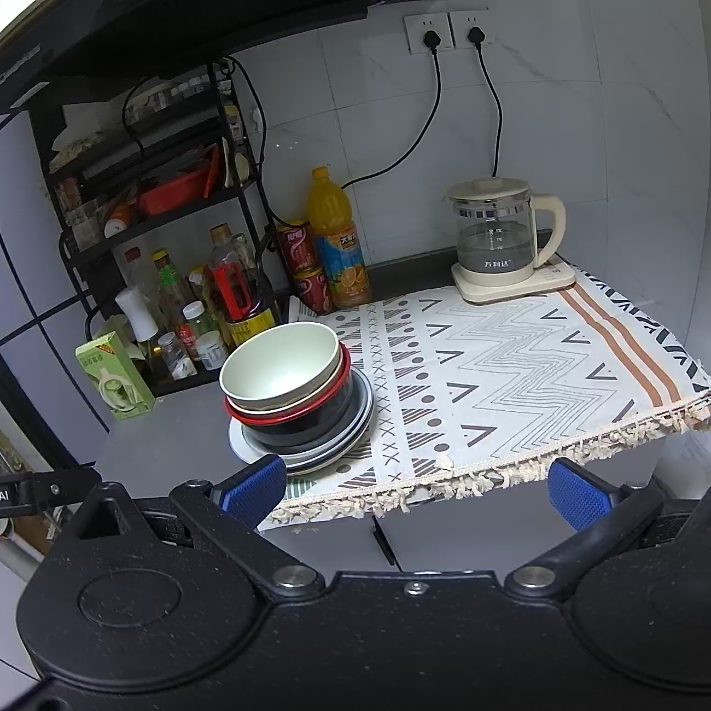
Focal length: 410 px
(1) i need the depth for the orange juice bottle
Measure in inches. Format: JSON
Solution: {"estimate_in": 27.0}
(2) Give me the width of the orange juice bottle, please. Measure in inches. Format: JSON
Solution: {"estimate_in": 3.1}
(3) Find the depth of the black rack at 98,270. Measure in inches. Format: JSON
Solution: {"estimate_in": 26.0}
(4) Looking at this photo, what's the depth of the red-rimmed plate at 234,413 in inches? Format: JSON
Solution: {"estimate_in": 17.2}
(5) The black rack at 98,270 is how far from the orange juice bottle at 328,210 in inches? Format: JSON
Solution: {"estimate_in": 20.8}
